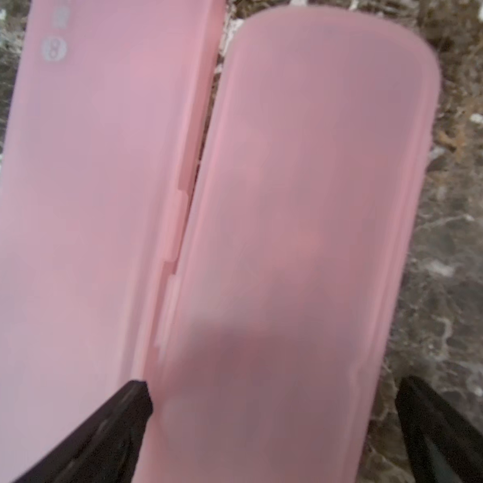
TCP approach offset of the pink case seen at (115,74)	5.4 centimeters
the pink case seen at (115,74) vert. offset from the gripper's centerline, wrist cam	9.5 centimeters up
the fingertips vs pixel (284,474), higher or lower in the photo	higher
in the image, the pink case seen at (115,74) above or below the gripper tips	above
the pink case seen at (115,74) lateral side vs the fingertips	left
